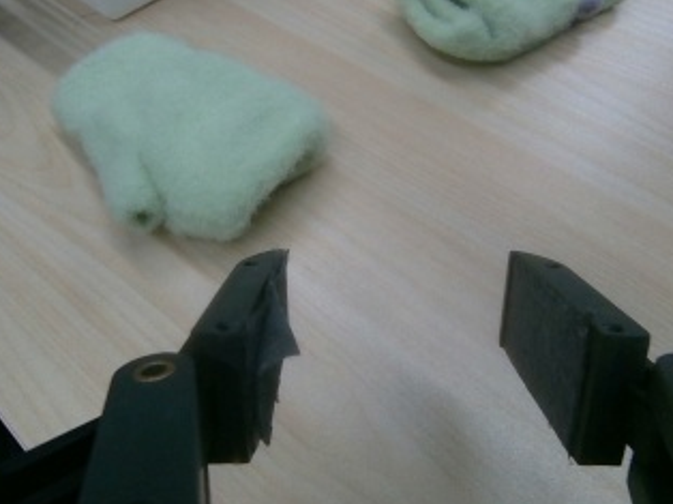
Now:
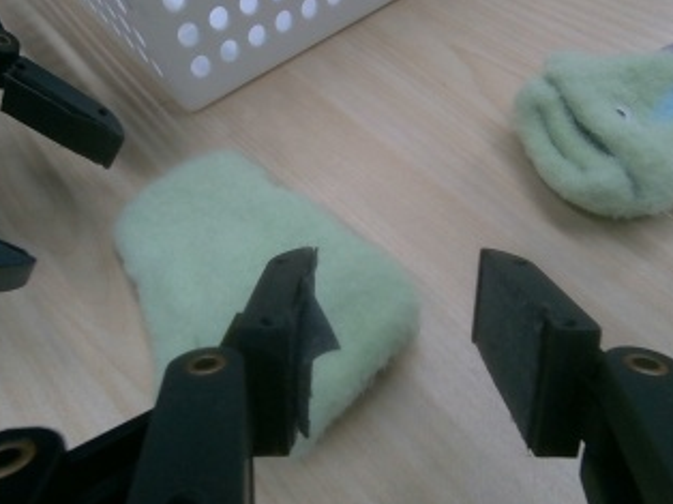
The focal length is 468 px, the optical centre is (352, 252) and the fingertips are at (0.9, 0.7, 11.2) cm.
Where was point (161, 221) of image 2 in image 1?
[97, 85]
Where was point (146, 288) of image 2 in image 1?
[89, 134]
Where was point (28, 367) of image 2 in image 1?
out of view
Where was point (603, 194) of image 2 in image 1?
[466, 35]
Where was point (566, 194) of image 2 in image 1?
[440, 44]
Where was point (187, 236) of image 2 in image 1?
[123, 91]
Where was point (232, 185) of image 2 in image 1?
[158, 52]
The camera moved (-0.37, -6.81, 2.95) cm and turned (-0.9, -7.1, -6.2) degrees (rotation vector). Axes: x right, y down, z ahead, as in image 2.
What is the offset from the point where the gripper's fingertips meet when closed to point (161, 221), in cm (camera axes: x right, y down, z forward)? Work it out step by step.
Match in image 1: (97, 85)
Lens distortion: small
Without the rotation = (97, 85) rotated by (0.9, 7.1, 6.2) degrees = (185, 64)
Parallax in y = 64 - 221 = -157 px
Pixels from centre = 64 - 252 = -188 px
Depth = (focal length * move down - pixels from centre * move ahead) / parallax = (468 * (-6.81) - (-188) * 2.95) / (-157) = (-3187.08 - (-554.6)) / (-157) = -2632.48 / (-157) = 16.8 cm
Right of the camera = (x - centre x) * depth / focal length = (161 - 352) * 16.8 / 468 = -6.9 cm
Down from the camera = (y - centre y) * depth / focal length = (221 - 252) * 16.8 / 468 = -1.1 cm
Offset = (right, down, depth) - fingertips = (-6.9, -1.1, 16.8) - (0.9, 0.7, 11.2) = (-7.8, -1.8, 5.6) cm
Between the fingers? no
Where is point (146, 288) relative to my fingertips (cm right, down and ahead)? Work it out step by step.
Match in image 1: (89, 134)
Lens distortion: small
Without the rotation = (89, 134) rotated by (0.9, 7.1, 6.2) degrees = (173, 110)
Parallax in y = 110 - 288 = -178 px
Pixels from centre = 110 - 252 = -142 px
Depth = (focal length * move down - pixels from centre * move ahead) / parallax = (468 * (-6.81) - (-142) * 2.95) / (-178) = (-3187.08 - (-418.9)) / (-178) = -2768.18 / (-178) = 15.6 cm
Right of the camera = (x - centre x) * depth / focal length = (146 - 352) * 15.6 / 468 = -6.9 cm
Down from the camera = (y - centre y) * depth / focal length = (288 - 252) * 15.6 / 468 = 1.2 cm
Offset = (right, down, depth) - fingertips = (-6.9, 1.2, 15.6) - (0.9, 0.7, 11.2) = (-7.8, 0.5, 4.4) cm
Between the fingers? no
